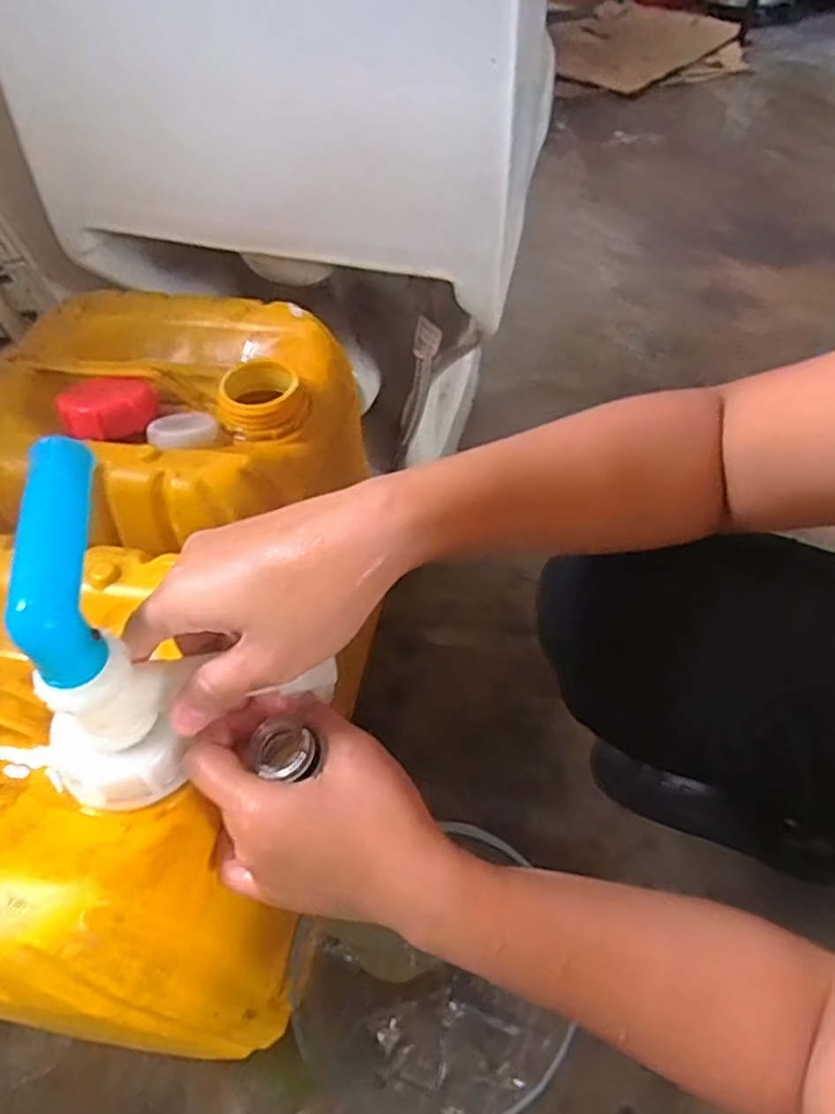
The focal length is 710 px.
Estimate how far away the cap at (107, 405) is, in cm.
48.1
